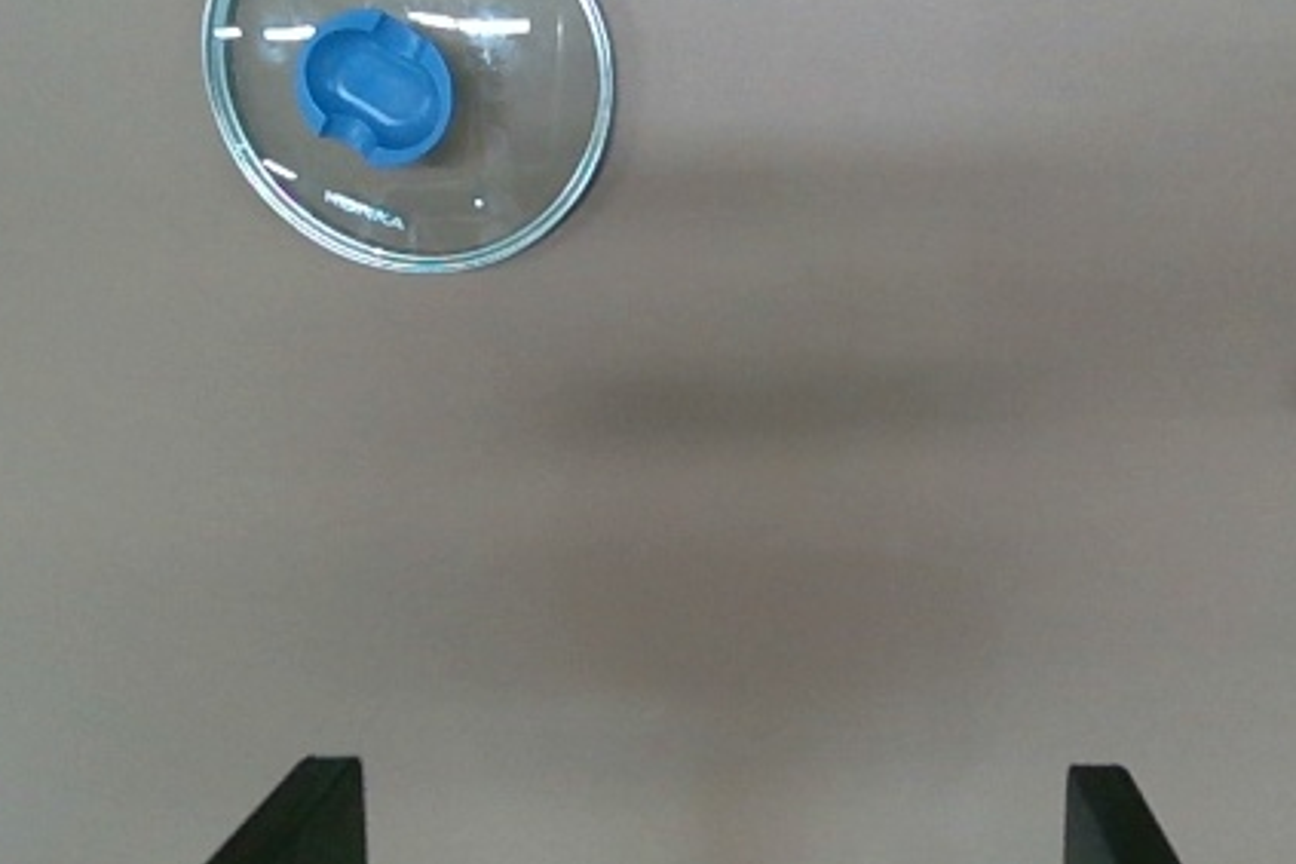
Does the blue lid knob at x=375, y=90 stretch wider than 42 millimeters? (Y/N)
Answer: Y
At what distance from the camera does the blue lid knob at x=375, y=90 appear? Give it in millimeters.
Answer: I'd say 472 millimeters.
